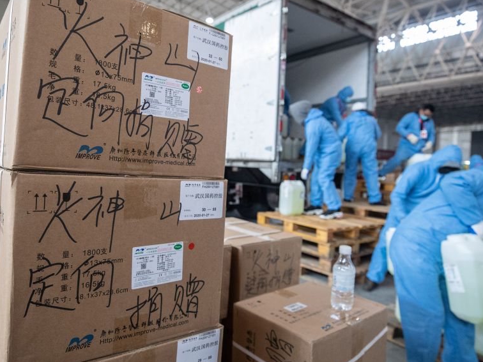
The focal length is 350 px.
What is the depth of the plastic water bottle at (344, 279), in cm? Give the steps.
Edges: (345, 244), (341, 312)
True span ~ 31.7 cm
Apparent span = sqrt((345 - 341)**2 + (312 - 244)**2) = 68 px
Depth = focal length * true span / apparent span = 350 * 31.7 / 68 = 163.2 cm
